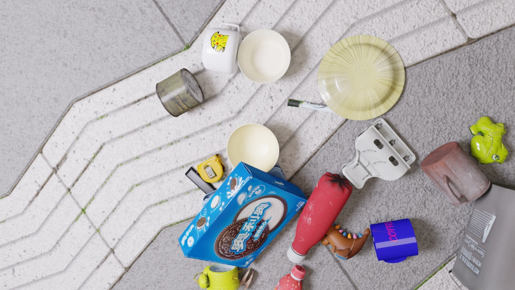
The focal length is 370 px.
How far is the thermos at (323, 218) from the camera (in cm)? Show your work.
Opposite edges: (341, 177), (292, 262)
Actual span across the line of sight ≈ 22.4 cm
Span in the image = √((341 − 292)² + (262 − 177)²) = 98 px
Depth = focal length × actual span ÷ span in the image = 370 × 22.4 ÷ 98 = 84.6 cm
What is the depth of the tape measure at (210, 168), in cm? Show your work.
Opposite edges: (200, 176), (223, 163)
Actual span across the line of sight ≈ 6.3 cm
Span in the image = √((223 − 200)² + (176 − 163)²) = 26 px
Depth = focal length × actual span ÷ span in the image = 370 × 6.3 ÷ 26 = 89.7 cm
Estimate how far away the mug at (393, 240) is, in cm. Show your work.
Opposite edges: (390, 221), (399, 262)
Actual span across the line of sight ≈ 9.4 cm
Span in the image = √((399 − 390)² + (262 − 221)²) = 42 px
Depth = focal length × actual span ÷ span in the image = 370 × 9.4 ÷ 42 = 82.8 cm
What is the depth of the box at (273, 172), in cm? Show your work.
Opposite edges: (204, 197), (283, 171)
Actual span across the line of sight ≈ 19.6 cm
Span in the image = √((283 − 204)² + (197 − 171)²) = 83 px
Depth = focal length × actual span ÷ span in the image = 370 × 19.6 ÷ 83 = 87.4 cm
